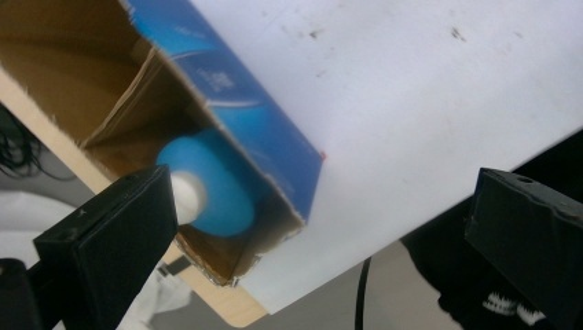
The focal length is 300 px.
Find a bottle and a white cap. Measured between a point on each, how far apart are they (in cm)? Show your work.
Bottle: pixel (219, 189), depth ≈ 19.9 cm
White cap: pixel (189, 190), depth ≈ 18.2 cm
Offset across the image ≈ 1.4 cm
Depth offset = 19.9 - 18.2 = 1.7 cm
Total distance = √(offset across the image² + depth offset²) = √(1.4² + 1.7²) = 2.2 cm
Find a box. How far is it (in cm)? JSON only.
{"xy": [127, 69], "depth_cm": 32.6}
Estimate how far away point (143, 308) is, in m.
1.384
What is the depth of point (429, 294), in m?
1.084
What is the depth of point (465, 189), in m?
0.343
